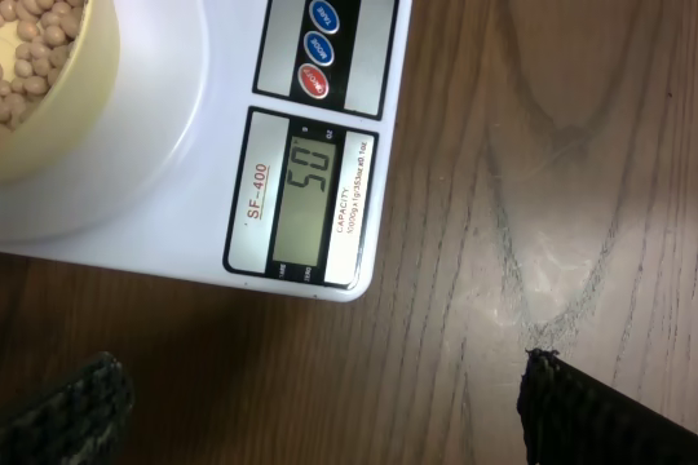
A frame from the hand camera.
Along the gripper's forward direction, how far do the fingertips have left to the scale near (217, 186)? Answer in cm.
8.7

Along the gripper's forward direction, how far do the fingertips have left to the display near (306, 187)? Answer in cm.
9.5

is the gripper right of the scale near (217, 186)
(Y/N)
Y

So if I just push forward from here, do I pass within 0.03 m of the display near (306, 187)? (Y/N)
Y

